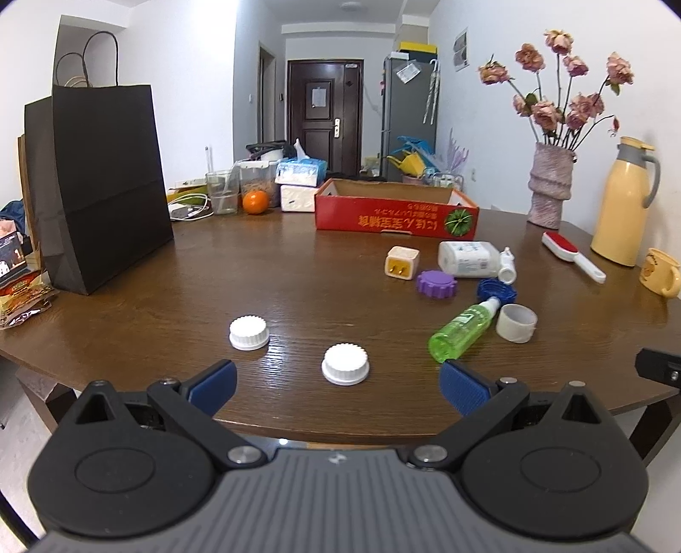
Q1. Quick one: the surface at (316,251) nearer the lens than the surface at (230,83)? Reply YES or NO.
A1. YES

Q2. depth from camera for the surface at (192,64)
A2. Approximately 228.4 centimetres

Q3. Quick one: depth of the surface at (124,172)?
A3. Approximately 42.9 centimetres

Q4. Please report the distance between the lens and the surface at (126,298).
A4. Approximately 37.7 centimetres

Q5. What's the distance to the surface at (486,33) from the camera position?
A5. Approximately 144.7 centimetres

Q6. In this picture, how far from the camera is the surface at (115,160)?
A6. Approximately 40.1 centimetres

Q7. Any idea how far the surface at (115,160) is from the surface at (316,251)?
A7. Approximately 38.8 centimetres

